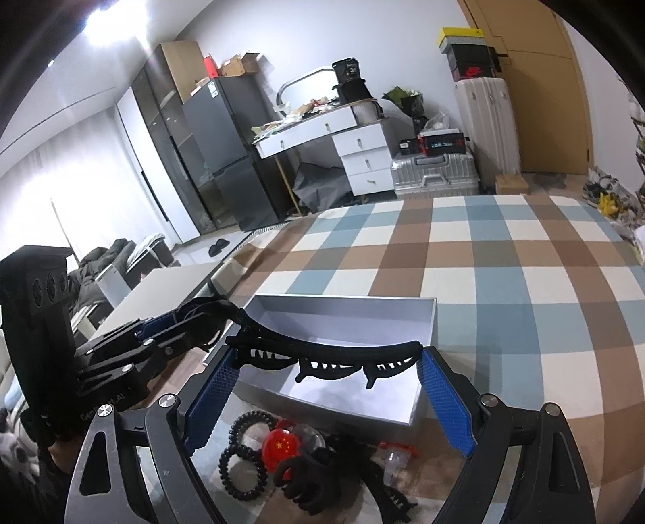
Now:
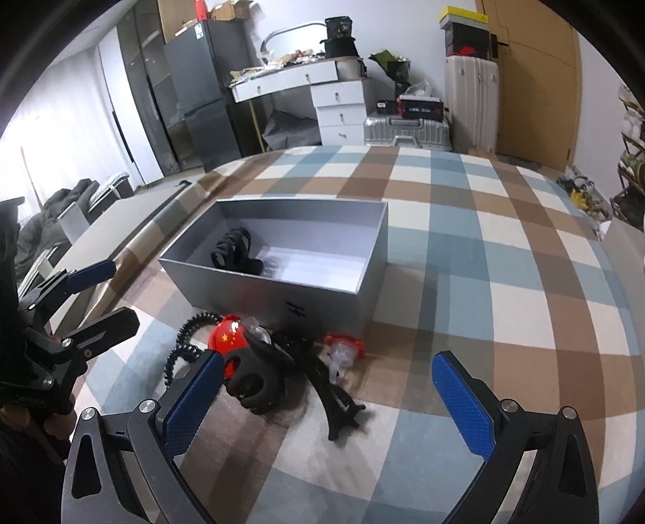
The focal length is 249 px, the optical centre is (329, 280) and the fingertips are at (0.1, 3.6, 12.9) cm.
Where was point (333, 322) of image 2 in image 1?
[387, 434]
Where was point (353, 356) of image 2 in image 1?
[406, 460]
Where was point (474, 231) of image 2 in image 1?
[521, 293]
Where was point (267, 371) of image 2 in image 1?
[322, 479]
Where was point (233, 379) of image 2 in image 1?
[290, 486]
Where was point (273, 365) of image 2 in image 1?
[327, 472]
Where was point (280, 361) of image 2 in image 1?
[334, 466]
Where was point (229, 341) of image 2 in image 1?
[283, 449]
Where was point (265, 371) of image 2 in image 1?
[320, 479]
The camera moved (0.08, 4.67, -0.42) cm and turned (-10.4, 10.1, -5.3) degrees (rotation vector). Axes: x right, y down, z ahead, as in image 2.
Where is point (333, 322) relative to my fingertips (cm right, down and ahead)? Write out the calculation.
Same point in image 1: (387, 434)
Lens distortion: too large to triangulate
Estimated depth ≈ 15.3 cm
Right of the camera = (x − centre x) × depth / focal length = (333 − 329) × 15.3 / 249 = 0.2 cm
Down from the camera = (y − centre y) × depth / focal length = (322 − 280) × 15.3 / 249 = 2.6 cm
Offset = (right, down, depth) − fingertips = (0.2, 2.6, 15.3) − (0.1, 3.6, 12.9) = (0.1, -1.0, 2.4) cm
Between the fingers? no
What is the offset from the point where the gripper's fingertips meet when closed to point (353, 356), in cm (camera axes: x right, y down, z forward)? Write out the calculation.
Same point in image 1: (406, 460)
Lens distortion: too large to triangulate
Estimated depth ≈ 15.8 cm
Right of the camera ≈ 1.6 cm
Down from the camera ≈ 5.0 cm
Offset = (right, down, depth) − fingertips = (1.6, 5.0, 15.8) − (0.1, 3.6, 12.9) = (1.5, 1.4, 2.9) cm
Between the fingers? no
